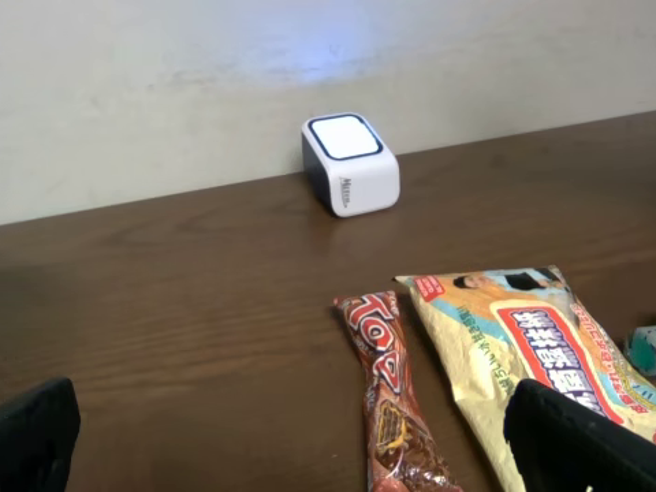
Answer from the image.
depth of point [524, 155]
a. 688 millimeters b. 1089 millimeters

a.

Find out if point [299, 261] is farther than 300 millimeters from the camera
a. No b. Yes

b.

Which is at less depth: point [66, 254] or point [377, 304]?
a. point [377, 304] b. point [66, 254]

a.

How long would a straight line from point [254, 391] to point [524, 155] be?
a. 1111 millimeters b. 563 millimeters c. 286 millimeters d. 145 millimeters

b.

Along the camera's viewing axis, how much farther is point [12, 48] than point [254, 391]?
a. 71 millimeters b. 16 millimeters c. 34 millimeters d. 149 millimeters

d.

What distance separates point [509, 315] from the camera?
a. 158 millimeters b. 585 millimeters c. 304 millimeters

c.

